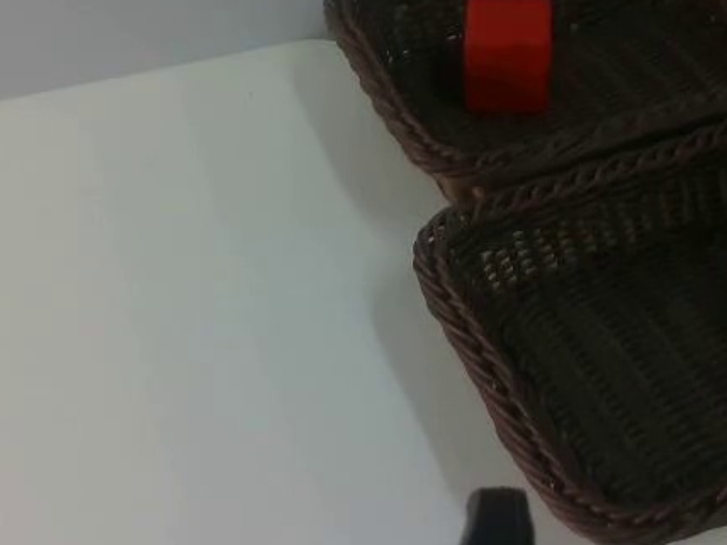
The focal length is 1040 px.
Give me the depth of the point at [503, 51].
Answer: The camera is 58.1 centimetres from the point at [503, 51].
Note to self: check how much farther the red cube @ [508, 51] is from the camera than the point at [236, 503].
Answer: Roughly 10.0 centimetres farther from the camera.
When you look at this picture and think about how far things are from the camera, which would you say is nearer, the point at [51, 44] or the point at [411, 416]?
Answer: It's the point at [411, 416].
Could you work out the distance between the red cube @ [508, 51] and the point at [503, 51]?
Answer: I get 0.3 centimetres.
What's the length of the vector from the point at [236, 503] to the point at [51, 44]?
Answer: About 33.1 centimetres apart.
